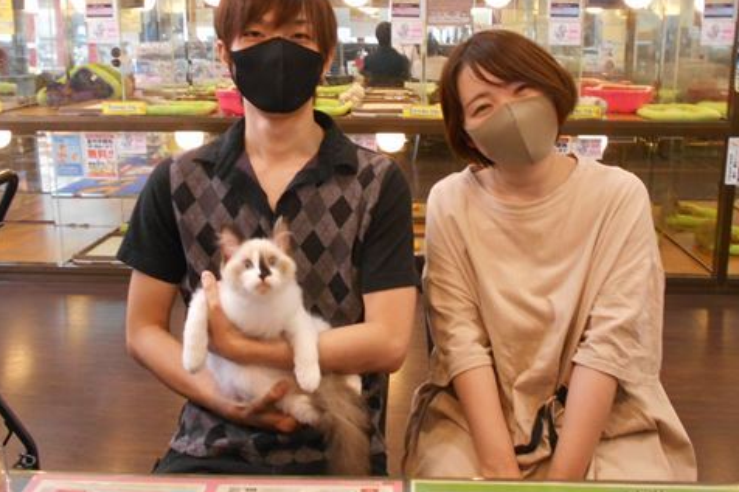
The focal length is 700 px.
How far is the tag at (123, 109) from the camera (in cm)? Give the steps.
Opposite edges: (100, 109), (146, 107)
Actual span ~ 20.9 cm
Span in the image = sqrt((146 - 100)**2 + (109 - 107)**2) = 46 px
Distance = focal length * actual span / span in the image = 700 * 20.9 / 46 = 318.0 cm
